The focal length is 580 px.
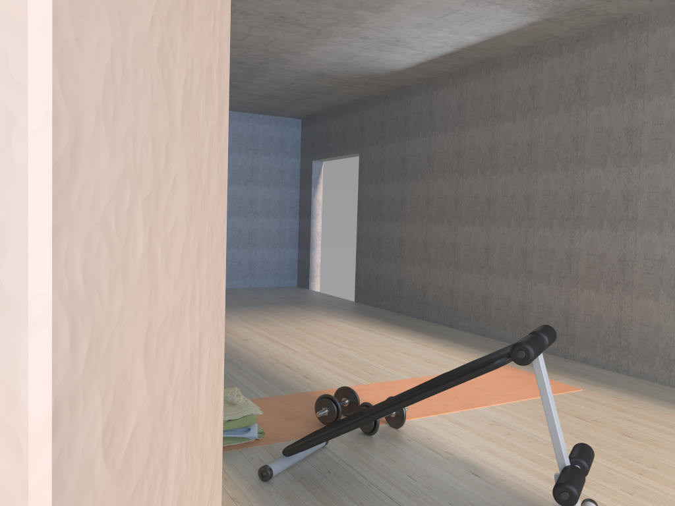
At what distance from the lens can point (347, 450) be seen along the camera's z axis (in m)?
2.91

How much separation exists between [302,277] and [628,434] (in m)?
6.75

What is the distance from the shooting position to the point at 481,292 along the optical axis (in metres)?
5.95

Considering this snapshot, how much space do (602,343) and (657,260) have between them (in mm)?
818

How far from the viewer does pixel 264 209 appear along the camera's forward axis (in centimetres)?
943

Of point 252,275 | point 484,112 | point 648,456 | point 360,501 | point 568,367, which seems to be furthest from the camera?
point 252,275

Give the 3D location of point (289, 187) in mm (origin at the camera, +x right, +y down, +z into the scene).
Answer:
(-786, -1079, 9619)

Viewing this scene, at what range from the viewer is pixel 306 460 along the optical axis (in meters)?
2.77

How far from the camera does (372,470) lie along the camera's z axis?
2681 millimetres

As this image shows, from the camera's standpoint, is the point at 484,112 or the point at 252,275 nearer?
the point at 484,112

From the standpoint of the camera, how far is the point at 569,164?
5.01 meters

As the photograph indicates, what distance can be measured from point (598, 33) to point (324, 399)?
3.73m

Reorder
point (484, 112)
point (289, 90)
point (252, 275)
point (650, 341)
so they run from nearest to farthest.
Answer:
point (650, 341)
point (484, 112)
point (289, 90)
point (252, 275)

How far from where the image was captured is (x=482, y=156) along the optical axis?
593cm

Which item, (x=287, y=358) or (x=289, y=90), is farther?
(x=289, y=90)

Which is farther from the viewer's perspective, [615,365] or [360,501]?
[615,365]

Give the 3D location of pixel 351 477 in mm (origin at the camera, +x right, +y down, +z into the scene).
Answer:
(60, 1001, 2598)

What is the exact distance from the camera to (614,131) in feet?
15.2

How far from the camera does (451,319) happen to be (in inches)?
250

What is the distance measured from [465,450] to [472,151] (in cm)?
380

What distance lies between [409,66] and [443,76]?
0.52m

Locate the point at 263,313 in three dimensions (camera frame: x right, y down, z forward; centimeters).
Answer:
(-88, 72, 695)

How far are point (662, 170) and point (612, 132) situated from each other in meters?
0.54
